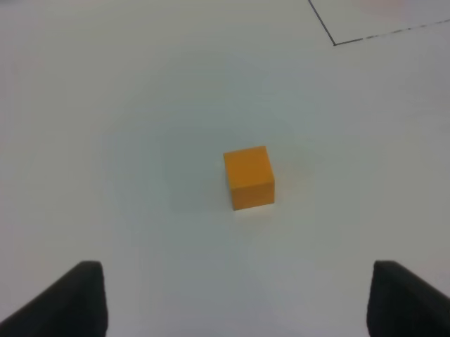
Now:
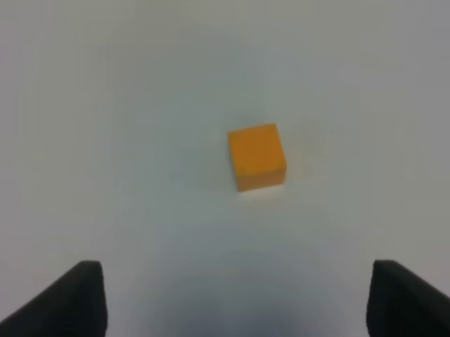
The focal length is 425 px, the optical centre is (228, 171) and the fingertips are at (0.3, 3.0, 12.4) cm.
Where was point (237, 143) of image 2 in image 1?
[231, 161]
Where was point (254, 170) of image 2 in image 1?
[244, 183]
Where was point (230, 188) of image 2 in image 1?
[226, 207]
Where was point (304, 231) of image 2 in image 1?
[294, 242]
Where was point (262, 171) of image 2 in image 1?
[252, 184]
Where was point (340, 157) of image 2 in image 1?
[324, 179]
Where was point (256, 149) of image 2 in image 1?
[247, 165]
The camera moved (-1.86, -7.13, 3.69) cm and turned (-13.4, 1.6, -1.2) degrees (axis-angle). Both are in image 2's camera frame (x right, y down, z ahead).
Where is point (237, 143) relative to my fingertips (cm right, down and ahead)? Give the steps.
Match in image 1: (231, 161)
Lens distortion: small
Corrected for the turn = (231, 161) rotated by (13.4, -1.6, 1.2) degrees = (220, 59)
Parallax in y = 59 - 143 = -84 px
Pixels from centre = 59 - 171 = -112 px
Depth = (focal length · move down - pixels from centre · move ahead) / parallax = (425 · (-7.13) - (-112) · 3.69) / (-84) = (-3030.25 - (-413.28)) / (-84) = -2616.97 / (-84) = 31.2 cm
Right of the camera = (x - centre x) · depth / focal length = (237 - 228) · 31.2 / 425 = 0.7 cm
Down from the camera = (y - centre y) · depth / focal length = (143 - 171) · 31.2 / 425 = -2.1 cm
From the fingertips = (right, down, depth) - fingertips = (0.7, -2.1, 31.2) - (0.3, 3.0, 12.4) = (0.4, -5.1, 18.8) cm
Would closing now pinch that exact spot? no
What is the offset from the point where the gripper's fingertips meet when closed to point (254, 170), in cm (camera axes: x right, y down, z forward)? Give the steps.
Match in image 1: (244, 183)
Lens distortion: small
Corrected for the turn = (244, 183) rotated by (13.4, -1.6, 1.2) degrees = (233, 83)
Parallax in y = 83 - 170 = -87 px
Pixels from centre = 83 - 171 = -88 px
Depth = (focal length · move down - pixels from centre · move ahead) / parallax = (425 · (-7.13) - (-88) · 3.69) / (-87) = (-3030.25 - (-324.72)) / (-87) = -2705.53 / (-87) = 31.1 cm
Right of the camera = (x - centre x) · depth / focal length = (254 - 228) · 31.1 / 425 = 1.9 cm
Down from the camera = (y - centre y) · depth / focal length = (170 - 171) · 31.1 / 425 = -0.1 cm
From the fingertips = (right, down, depth) - fingertips = (1.9, -0.1, 31.1) - (0.3, 3.0, 12.4) = (1.6, -3.1, 18.7) cm
Would closing now pinch that exact spot? no
